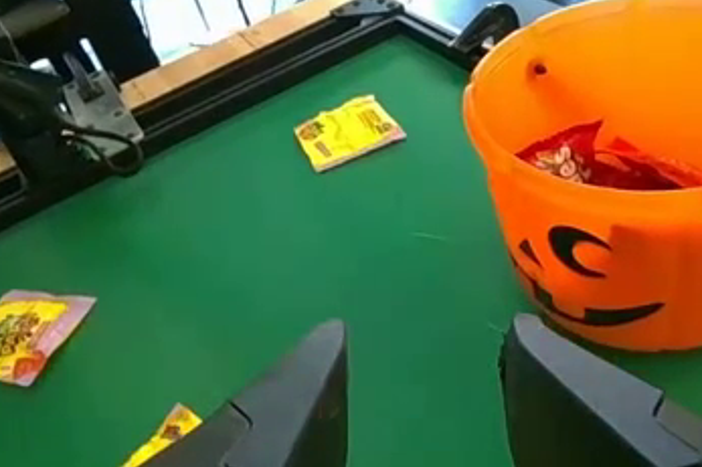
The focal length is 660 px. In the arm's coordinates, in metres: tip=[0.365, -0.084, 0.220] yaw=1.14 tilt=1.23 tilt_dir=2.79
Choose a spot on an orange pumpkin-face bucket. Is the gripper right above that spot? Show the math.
Orange pumpkin-face bucket: at (652, 269)
Spot straight below the gripper: below the picture
Gap right in the picture ≈ 0.085 m
Gap up in the picture ≈ 0.135 m
Picture right, in the arm's axes = (cos(yaw), sin(yaw)) = (cos(1.14), sin(1.14)) = (0.418, 0.909)
Picture up, in the arm's axes = (-sin(yaw), cos(yaw)) = (-0.909, 0.418)
Move = gap right × picture right + gap up × picture up = 0.085 × (0.418, 0.909) + 0.135 × (-0.909, 0.418) = (-0.087, 0.134) m
Target = tip + move = (0.365, -0.084) + (-0.087, 0.134) = (0.278, 0.050) m
Distance to move = √((-0.087)² + 0.134²) = 0.160 m
Lined up (within 0.02 m)? 0.160 ≥ 0.02, so no
